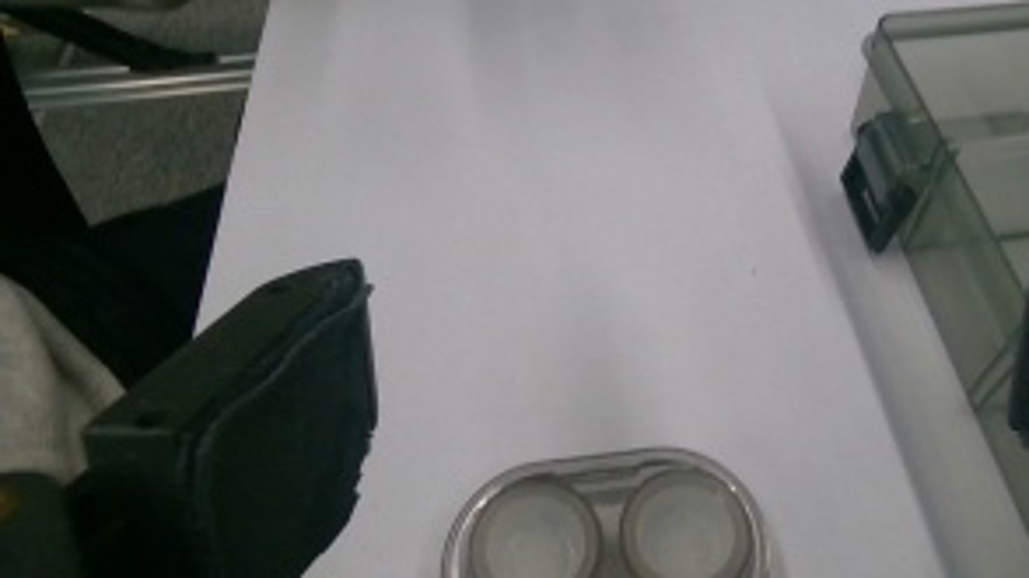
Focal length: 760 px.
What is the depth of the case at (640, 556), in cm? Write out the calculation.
Real span: about 6.5 cm
Opposite edges: (442, 556), (768, 556)
Apparent span = 768 - 442 = 326 px
Depth = focal length * real span / apparent span = 760 * 6.5 / 326 = 15.2 cm
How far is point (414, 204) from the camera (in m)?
0.22
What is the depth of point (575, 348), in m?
0.20
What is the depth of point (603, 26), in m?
0.27
